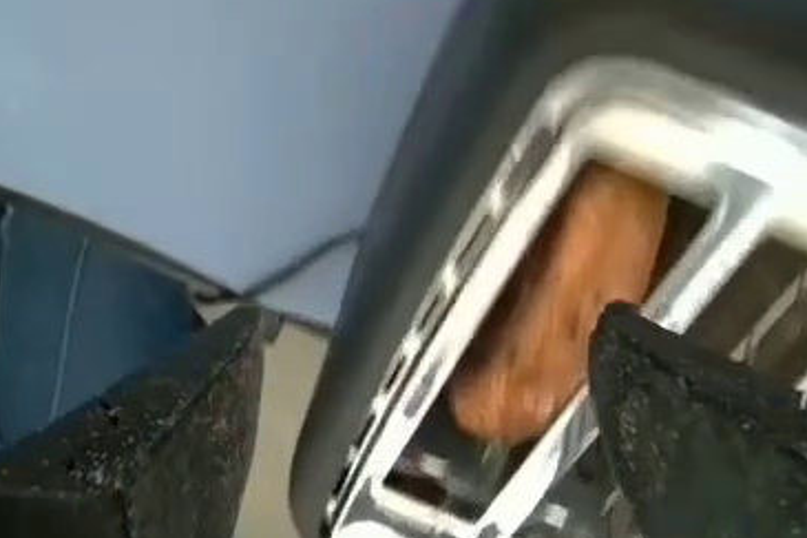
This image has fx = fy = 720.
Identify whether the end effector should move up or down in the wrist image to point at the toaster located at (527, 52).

up

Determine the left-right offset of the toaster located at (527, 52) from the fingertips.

right by 0.031 metres

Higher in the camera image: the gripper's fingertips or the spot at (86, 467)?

the gripper's fingertips

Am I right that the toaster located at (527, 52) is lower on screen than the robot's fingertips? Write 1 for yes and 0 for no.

0

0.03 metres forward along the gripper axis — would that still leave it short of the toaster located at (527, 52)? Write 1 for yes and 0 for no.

1

